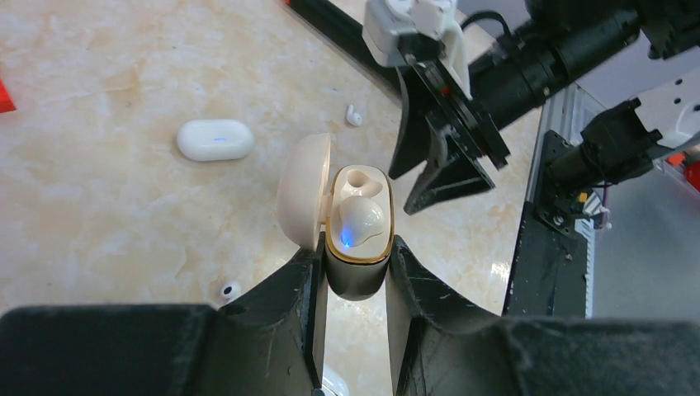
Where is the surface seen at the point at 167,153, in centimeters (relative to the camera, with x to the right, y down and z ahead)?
(-17.1, -4.1, 32.1)

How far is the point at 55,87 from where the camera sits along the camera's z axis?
30.4cm

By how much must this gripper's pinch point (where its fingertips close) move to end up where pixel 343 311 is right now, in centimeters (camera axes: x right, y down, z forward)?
(-1.1, 8.5, 17.8)

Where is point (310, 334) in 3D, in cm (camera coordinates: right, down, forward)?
(-1.2, 3.5, 9.2)

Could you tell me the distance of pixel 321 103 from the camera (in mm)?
424

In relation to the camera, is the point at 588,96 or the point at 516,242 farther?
the point at 588,96

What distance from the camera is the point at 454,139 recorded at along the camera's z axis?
0.247m

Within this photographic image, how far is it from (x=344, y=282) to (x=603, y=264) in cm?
54.1

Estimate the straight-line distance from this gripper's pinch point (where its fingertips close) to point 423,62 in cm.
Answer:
12.4

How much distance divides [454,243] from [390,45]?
273 millimetres

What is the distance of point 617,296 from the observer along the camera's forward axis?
49.5cm

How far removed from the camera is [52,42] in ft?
1.048

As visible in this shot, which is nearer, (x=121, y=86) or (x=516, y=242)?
(x=121, y=86)

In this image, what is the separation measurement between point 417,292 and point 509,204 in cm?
45.1

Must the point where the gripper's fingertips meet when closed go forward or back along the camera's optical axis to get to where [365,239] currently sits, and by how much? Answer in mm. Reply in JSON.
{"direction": "back", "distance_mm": 37}

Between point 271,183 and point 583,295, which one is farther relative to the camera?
point 583,295

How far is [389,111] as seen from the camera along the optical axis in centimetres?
46.7

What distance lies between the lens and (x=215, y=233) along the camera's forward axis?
1.013ft

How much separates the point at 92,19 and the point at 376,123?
31.4cm

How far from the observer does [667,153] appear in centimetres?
42.4

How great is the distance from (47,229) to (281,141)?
0.678 feet

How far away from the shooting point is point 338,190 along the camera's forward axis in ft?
0.400

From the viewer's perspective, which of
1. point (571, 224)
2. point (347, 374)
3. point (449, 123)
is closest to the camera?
point (449, 123)

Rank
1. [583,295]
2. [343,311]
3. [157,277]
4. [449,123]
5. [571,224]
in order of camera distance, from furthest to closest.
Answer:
[571,224] > [583,295] > [343,311] > [157,277] > [449,123]

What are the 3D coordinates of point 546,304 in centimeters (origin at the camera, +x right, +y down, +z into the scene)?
(23.3, 13.0, 43.4)

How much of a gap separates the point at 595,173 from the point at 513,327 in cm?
55.3

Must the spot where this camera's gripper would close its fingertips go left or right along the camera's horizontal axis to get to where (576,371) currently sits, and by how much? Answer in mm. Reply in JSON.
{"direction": "right", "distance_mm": 19}
